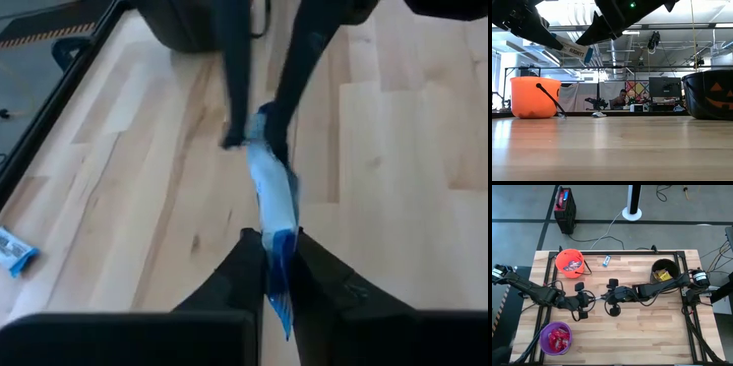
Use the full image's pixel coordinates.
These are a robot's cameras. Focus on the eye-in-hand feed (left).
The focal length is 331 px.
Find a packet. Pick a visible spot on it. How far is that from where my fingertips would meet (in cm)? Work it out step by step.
Where the fingertips would meet: at (275, 243), depth ≈ 11.0 cm
Packet: at (274, 208), depth ≈ 9.9 cm
Ahead = object depth − fingertip depth = 9.9 − 11.0 = -1.1 cm
Right of the fingertips ≈ -0.1 cm
Down from the fingertips ≈ -1.3 cm
Distance = √(ahead² + right² + down²) = √((-1.1)² + (-0.1)² + (-1.3)²) = 1.7 cm
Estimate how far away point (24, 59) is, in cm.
264.6
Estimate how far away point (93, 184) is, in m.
0.387
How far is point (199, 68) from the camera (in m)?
0.459
